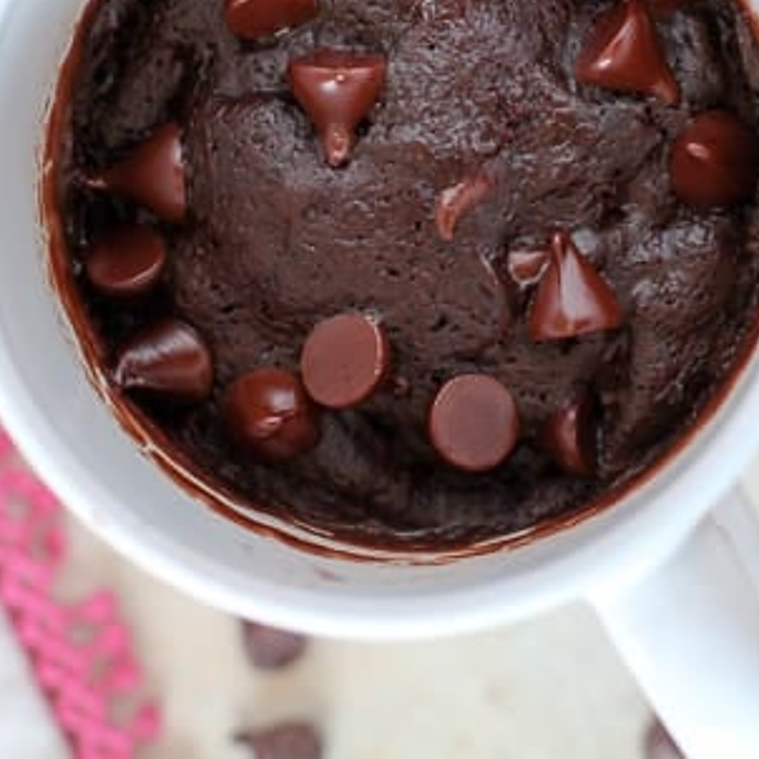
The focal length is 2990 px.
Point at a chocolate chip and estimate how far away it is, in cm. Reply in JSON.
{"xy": [338, 96], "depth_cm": 28.8}
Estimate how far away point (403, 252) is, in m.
0.294
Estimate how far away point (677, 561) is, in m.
0.280
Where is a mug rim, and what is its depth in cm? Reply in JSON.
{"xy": [757, 373], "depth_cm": 28.1}
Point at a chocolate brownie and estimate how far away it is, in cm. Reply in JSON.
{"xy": [418, 179], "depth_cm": 29.3}
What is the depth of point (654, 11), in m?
0.294
